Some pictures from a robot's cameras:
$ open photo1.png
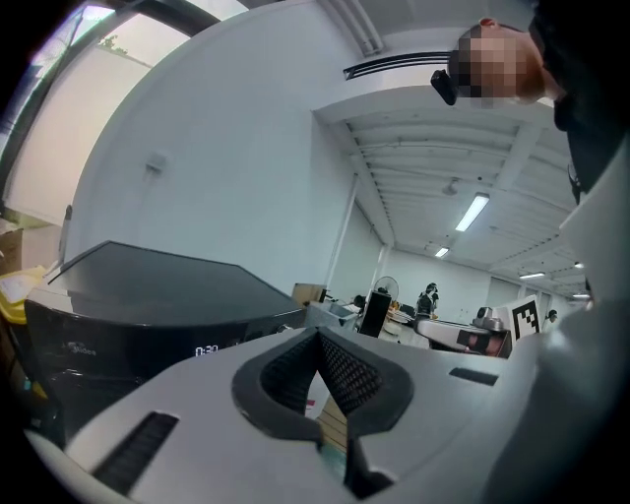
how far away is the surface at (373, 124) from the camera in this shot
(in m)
1.33
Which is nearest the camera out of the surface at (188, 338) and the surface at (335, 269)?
surface at (188, 338)
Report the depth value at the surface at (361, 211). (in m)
3.03
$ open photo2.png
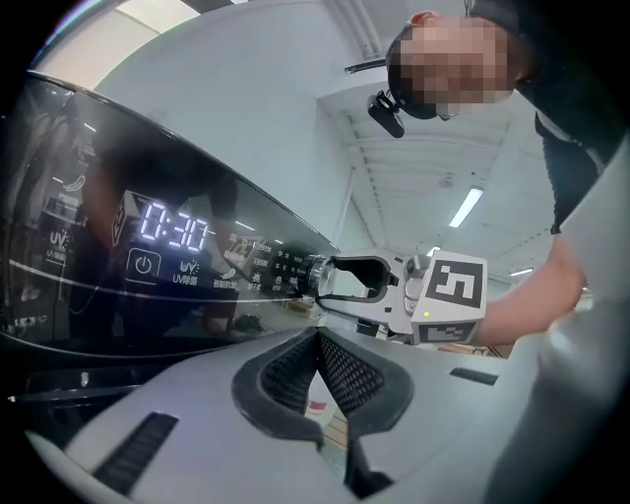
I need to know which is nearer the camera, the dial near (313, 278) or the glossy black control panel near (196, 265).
glossy black control panel
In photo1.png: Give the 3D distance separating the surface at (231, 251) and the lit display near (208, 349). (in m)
0.87
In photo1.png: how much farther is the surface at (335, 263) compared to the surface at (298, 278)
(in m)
0.52
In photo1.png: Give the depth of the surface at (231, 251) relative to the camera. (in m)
0.95
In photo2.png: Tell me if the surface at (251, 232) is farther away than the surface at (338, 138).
no
